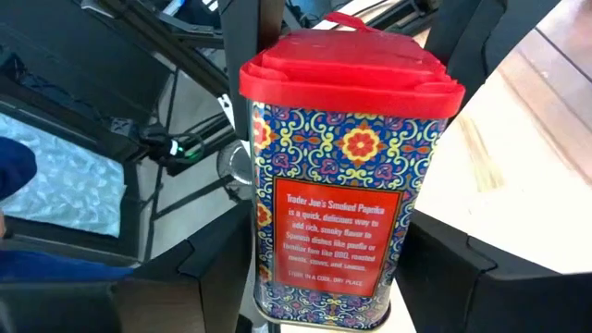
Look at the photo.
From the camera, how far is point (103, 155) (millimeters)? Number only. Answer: 2428
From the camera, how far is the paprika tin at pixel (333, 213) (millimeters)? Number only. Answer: 74
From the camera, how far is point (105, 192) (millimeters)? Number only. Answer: 2188
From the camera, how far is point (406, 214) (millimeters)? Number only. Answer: 72
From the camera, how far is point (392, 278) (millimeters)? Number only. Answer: 86
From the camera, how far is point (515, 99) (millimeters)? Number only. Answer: 352
